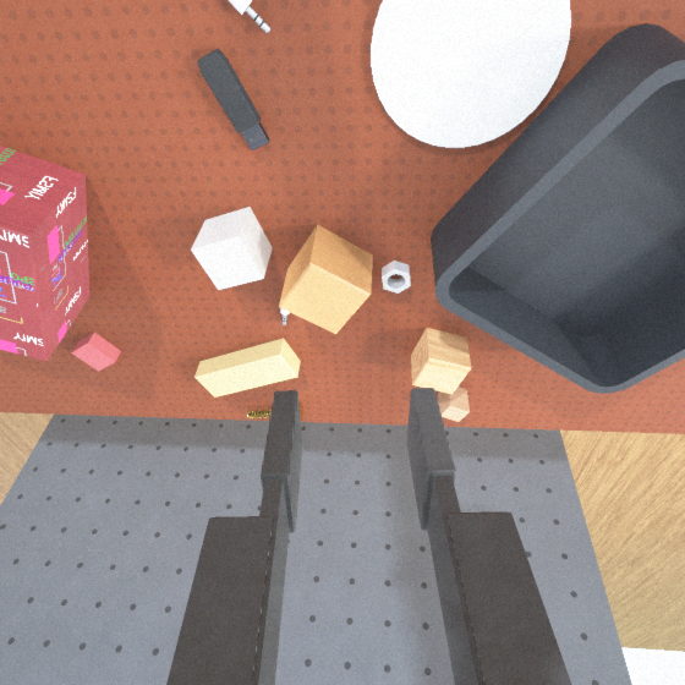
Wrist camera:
Question: Relative to where the hand is now, is the USB stick left or right? Answer in JSON.
Answer: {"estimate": "left"}

Question: Relative to where the hand is now, is the block at x=327, y=280 left or right? Answer in JSON.
Answer: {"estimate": "left"}

Question: Relative to where the hand is now, is the block at x=248, y=368 left or right? Answer in JSON.
Answer: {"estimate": "left"}

Question: Relative to where the hand is now, is the coaster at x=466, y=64 left or right? Answer in JSON.
Answer: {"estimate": "right"}

